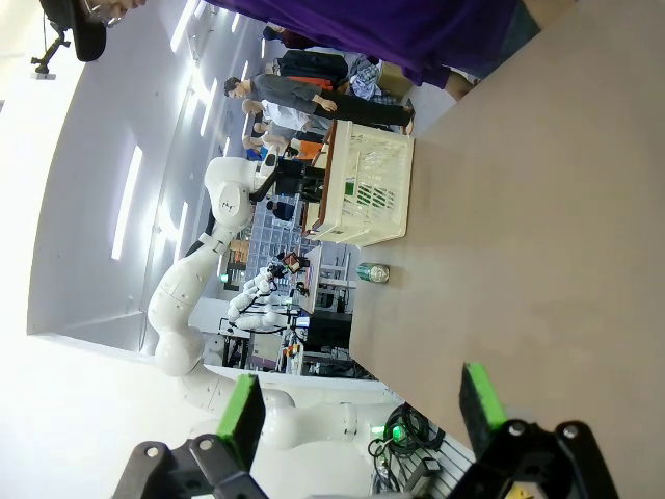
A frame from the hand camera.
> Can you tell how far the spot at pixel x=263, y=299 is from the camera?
Maybe 363.7 cm.
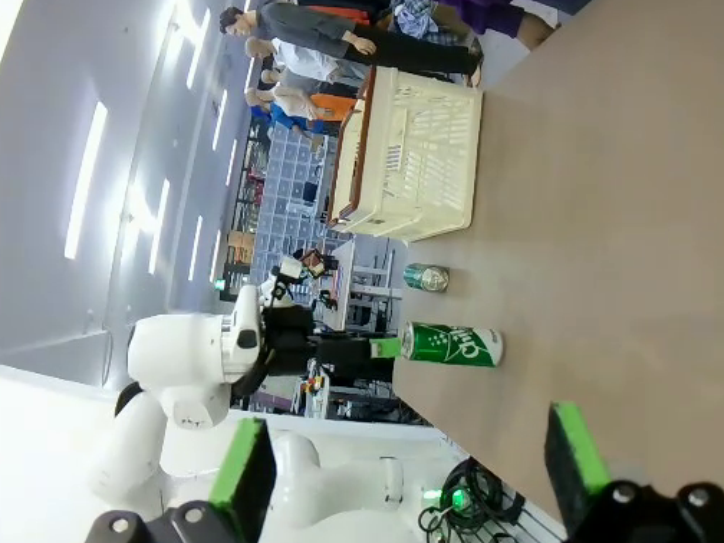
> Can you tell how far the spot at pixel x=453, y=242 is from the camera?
Maybe 98.3 cm.
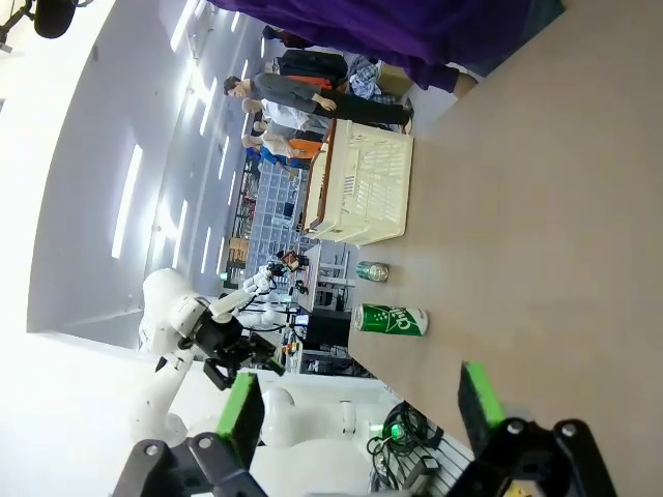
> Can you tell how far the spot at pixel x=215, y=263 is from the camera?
Maybe 601.7 cm.
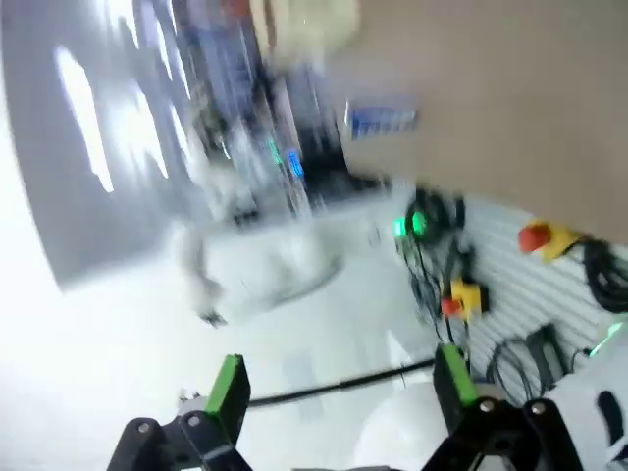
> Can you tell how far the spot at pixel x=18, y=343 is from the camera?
Maybe 192.7 cm.
